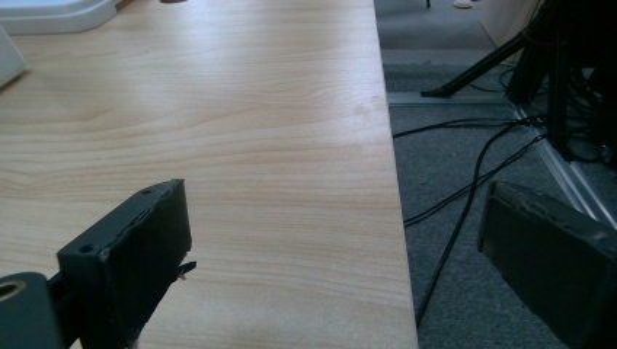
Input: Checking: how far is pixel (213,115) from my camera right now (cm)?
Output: about 21.3 cm
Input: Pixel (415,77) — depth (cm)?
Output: about 145.2 cm
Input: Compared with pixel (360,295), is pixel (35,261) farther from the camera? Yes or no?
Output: yes
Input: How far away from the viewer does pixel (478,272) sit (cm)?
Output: about 78.4 cm
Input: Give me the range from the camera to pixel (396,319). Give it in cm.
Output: about 11.4 cm
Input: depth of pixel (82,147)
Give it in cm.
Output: about 19.9 cm
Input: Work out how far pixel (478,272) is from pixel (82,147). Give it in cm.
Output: about 85.6 cm
